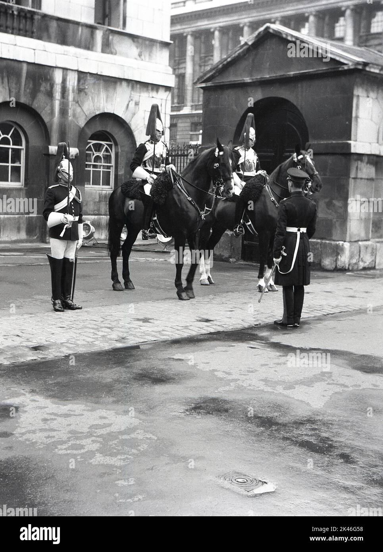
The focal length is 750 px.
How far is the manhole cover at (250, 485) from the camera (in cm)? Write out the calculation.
Edges: (218, 476), (272, 492)
True span ≈ 33.1 cm
Span in pixels = √((272 - 218)² + (492 - 476)²) = 56 px
Distance from the camera = focal length · true span / span in pixels = 750 · 33.1 / 56 = 443.3 cm
